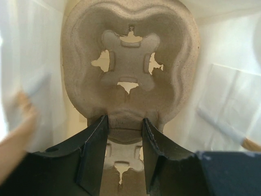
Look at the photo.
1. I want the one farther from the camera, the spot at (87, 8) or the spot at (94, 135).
The spot at (87, 8), it's more distant.
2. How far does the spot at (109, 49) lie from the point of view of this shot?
Maybe 14.2 cm.
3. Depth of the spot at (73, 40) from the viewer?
The depth is 12.3 cm.
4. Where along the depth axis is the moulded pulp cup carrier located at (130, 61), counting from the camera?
Maybe 14.6 cm.
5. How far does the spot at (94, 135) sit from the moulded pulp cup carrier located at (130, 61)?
It comes to 7.9 cm.
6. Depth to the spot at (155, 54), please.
14.4 cm or so.
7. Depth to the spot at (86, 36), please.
The camera is 12.8 cm from the spot at (86, 36).
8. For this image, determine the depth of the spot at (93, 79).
Its depth is about 14.6 cm.
